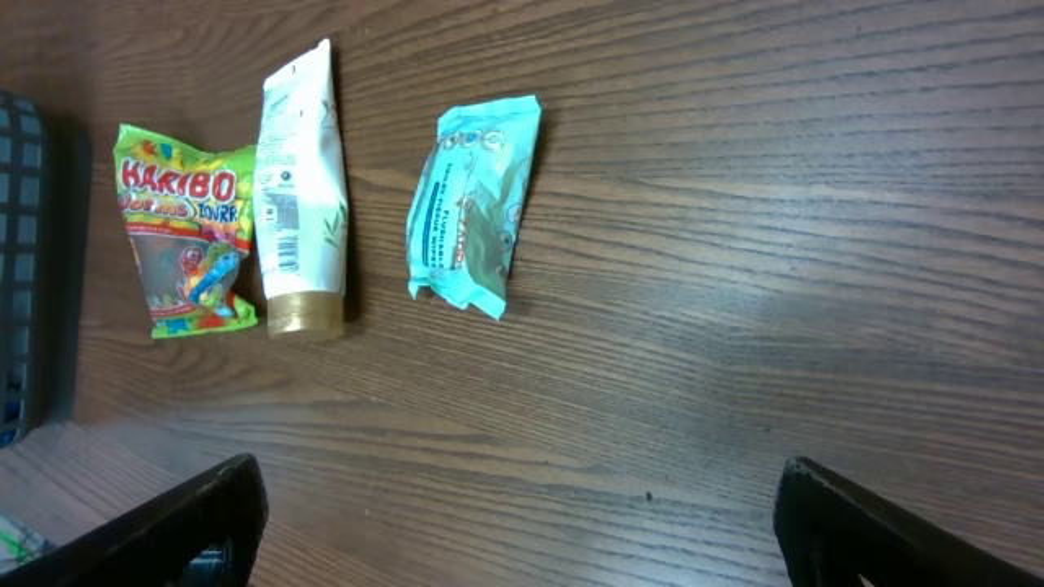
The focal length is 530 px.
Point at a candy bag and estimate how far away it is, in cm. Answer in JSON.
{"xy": [183, 186], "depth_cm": 42.1}
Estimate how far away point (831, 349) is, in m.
0.25
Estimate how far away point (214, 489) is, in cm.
8.0
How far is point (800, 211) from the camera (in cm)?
25.6
